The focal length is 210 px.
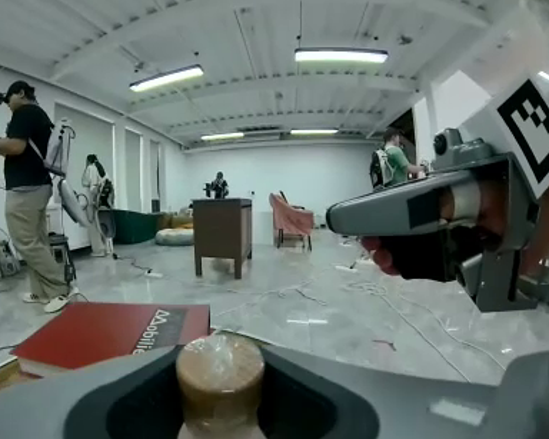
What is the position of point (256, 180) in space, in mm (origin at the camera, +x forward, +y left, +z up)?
(5901, 463, 1053)

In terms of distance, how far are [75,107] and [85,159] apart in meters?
0.918

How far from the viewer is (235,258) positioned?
1934 millimetres

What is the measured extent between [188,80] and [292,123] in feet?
9.390

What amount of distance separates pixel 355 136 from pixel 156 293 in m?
6.261

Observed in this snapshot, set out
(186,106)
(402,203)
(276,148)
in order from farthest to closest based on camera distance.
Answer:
(276,148)
(186,106)
(402,203)

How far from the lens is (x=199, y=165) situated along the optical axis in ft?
18.826

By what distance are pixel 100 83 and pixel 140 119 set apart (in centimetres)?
148.5

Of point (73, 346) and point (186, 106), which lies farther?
point (186, 106)

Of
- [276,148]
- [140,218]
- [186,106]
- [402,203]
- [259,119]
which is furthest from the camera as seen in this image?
[276,148]

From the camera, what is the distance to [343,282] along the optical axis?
1.987 m

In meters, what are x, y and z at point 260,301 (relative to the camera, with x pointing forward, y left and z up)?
(1.514, 0.082, -0.592)

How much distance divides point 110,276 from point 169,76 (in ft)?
8.925

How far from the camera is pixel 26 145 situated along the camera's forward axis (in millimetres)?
727

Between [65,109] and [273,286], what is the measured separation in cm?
407.9

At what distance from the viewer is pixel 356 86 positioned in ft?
11.595

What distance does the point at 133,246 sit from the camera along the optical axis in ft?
10.133

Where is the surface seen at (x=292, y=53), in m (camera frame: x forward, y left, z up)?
(2.854, -0.374, 2.388)

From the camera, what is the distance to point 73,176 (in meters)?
2.516

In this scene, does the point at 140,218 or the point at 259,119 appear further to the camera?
the point at 259,119

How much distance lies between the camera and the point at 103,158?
3.242 m

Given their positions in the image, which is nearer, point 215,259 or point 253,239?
point 215,259

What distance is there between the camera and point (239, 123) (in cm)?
514.4
